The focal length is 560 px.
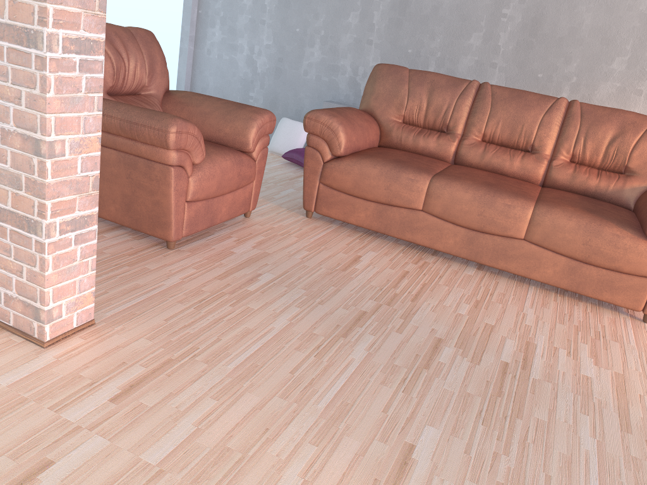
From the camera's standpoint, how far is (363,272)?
2.79m

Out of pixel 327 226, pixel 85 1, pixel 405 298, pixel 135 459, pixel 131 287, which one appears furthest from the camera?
pixel 327 226

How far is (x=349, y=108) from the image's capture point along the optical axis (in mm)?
3624

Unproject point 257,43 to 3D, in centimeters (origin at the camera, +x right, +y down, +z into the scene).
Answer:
(-61, -184, 517)

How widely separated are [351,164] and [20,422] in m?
2.21

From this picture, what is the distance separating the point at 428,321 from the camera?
2.41 m

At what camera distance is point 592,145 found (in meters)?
3.34

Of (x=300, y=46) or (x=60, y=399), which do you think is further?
(x=300, y=46)

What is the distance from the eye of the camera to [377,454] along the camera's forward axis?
156cm

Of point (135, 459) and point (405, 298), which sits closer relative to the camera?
point (135, 459)

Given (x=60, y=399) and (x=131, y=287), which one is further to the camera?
(x=131, y=287)

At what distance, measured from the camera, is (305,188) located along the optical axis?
3.39 meters

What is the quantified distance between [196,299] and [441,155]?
202cm

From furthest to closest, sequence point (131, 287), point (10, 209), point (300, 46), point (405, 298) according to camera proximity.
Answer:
point (300, 46) → point (405, 298) → point (131, 287) → point (10, 209)

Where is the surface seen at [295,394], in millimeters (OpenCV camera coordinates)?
(-88, 476, 1755)

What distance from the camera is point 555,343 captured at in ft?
7.94

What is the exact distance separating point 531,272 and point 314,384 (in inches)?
64.3

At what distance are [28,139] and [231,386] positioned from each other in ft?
3.03

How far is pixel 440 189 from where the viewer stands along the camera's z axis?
3050 millimetres

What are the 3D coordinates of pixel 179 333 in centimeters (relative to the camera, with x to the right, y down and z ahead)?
(-51, 32, 197)

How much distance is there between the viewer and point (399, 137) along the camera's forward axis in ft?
12.1

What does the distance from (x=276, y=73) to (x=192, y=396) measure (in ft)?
13.3

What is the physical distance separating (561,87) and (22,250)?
3921 millimetres
